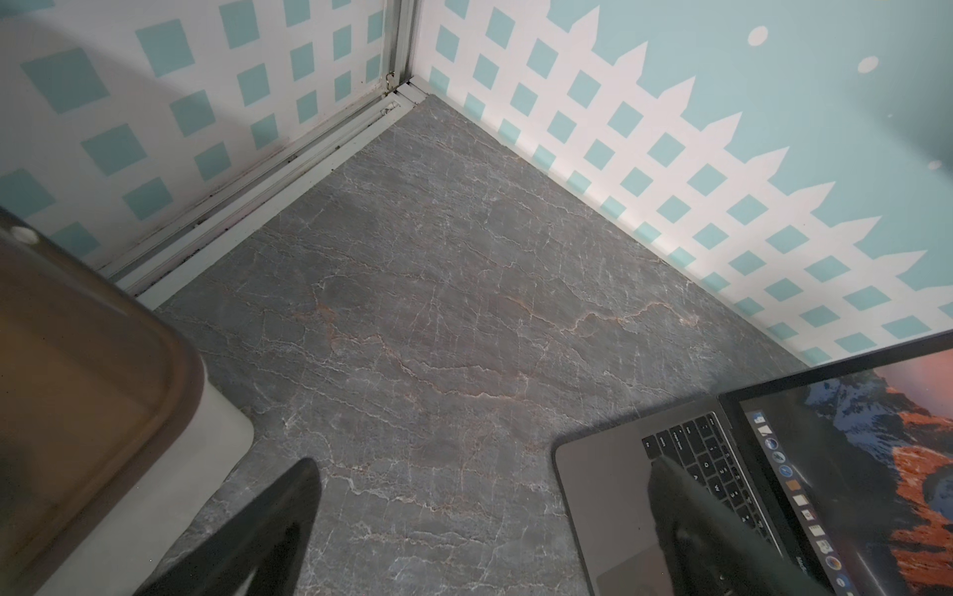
Measured at the fingertips, my distance to the laptop located at (x=822, y=450) is 375 mm.
